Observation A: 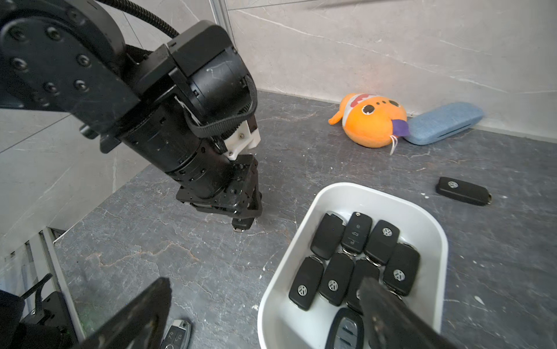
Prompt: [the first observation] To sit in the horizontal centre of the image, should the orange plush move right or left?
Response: left

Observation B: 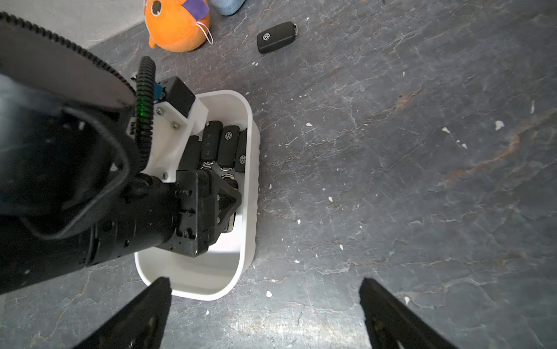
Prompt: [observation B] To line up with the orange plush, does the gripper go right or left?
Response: left

